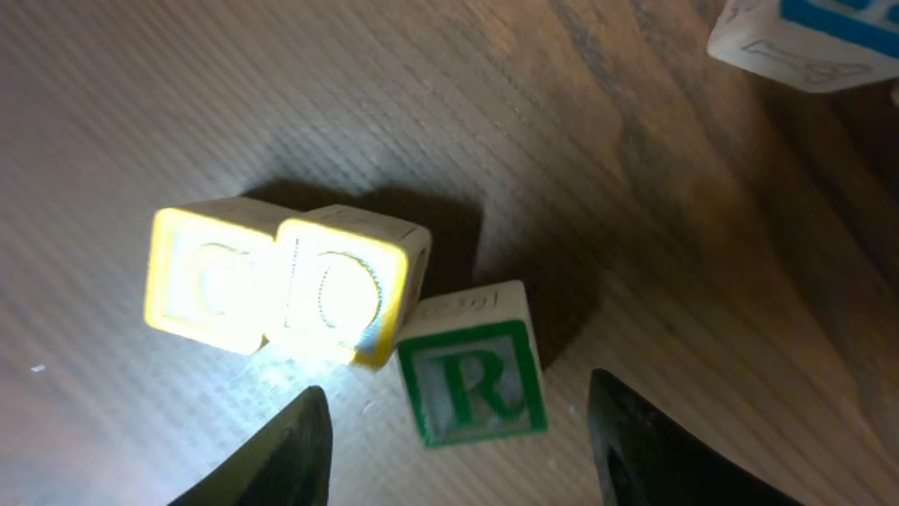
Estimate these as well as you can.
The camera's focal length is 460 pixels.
Is the gripper pointing at the yellow cube at <211, 276> tightly enough, meaning within 0.97 in? Answer in JSON. Answer: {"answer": false}
I need the approach-axis distance from the fingertips to the yellow cube at <211, 276>. (in inches) Answer in JSON. Answer: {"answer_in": 0.8}
